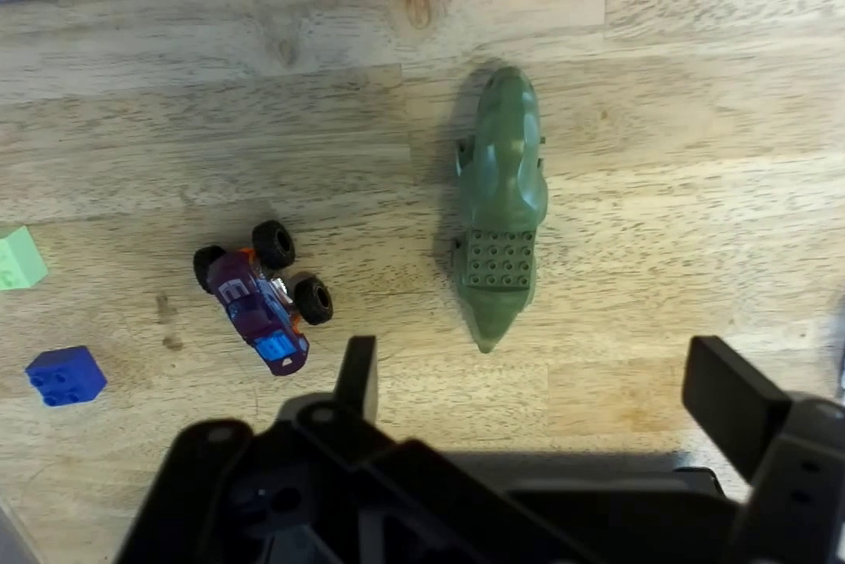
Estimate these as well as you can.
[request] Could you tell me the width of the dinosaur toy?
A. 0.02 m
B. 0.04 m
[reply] B
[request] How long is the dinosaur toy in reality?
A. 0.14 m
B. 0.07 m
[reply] A
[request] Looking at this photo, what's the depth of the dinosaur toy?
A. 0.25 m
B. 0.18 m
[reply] A
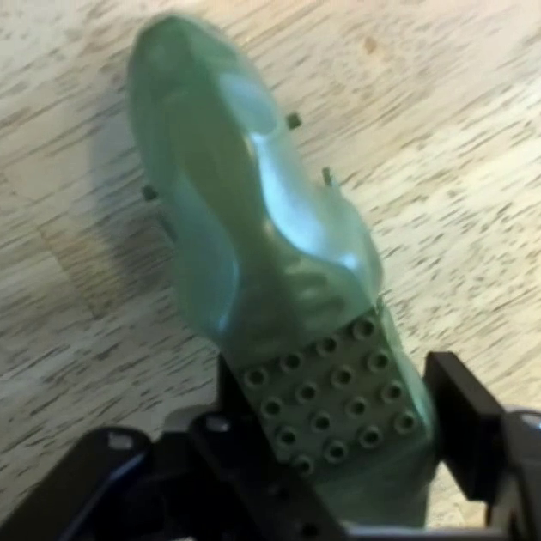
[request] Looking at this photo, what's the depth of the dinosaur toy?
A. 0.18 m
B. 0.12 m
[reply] B
